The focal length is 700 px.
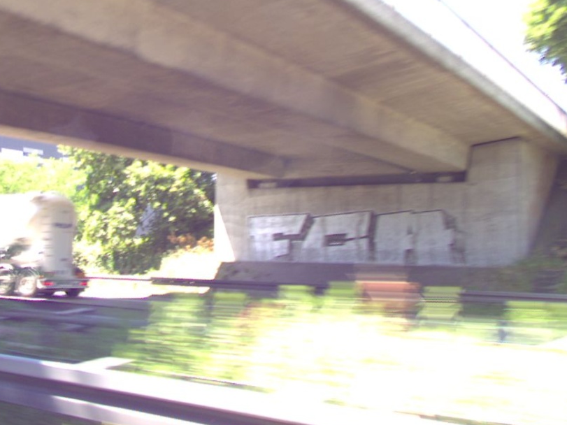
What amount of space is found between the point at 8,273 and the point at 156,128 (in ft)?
63.1

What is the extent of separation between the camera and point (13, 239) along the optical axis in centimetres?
590

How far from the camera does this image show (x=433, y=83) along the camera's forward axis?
64.8 feet

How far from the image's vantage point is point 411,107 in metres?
21.8

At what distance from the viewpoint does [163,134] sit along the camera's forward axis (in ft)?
82.6

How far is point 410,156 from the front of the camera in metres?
24.9

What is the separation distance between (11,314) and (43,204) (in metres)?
16.5

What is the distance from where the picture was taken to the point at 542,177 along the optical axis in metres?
31.5

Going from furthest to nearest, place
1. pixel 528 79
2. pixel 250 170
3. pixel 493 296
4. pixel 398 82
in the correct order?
pixel 250 170 → pixel 528 79 → pixel 493 296 → pixel 398 82

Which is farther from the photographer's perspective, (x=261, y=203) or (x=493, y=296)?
(x=261, y=203)

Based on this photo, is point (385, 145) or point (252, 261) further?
point (252, 261)

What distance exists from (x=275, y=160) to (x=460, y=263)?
28.9ft

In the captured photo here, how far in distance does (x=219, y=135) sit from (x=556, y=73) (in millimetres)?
16936

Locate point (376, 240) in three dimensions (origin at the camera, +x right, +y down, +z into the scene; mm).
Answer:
(3686, 1125, 30562)

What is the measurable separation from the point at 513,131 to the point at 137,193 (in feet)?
59.9

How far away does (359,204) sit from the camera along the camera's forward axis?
3102 centimetres

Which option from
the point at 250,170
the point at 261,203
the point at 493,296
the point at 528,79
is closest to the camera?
the point at 493,296

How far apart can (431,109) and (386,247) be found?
893 cm

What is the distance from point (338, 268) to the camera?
3001cm

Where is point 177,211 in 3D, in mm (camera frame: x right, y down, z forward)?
(-5469, -59, 35799)

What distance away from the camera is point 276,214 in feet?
108

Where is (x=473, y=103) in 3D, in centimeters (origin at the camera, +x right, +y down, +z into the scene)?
(540, -311, 2250)

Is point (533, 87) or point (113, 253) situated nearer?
point (113, 253)
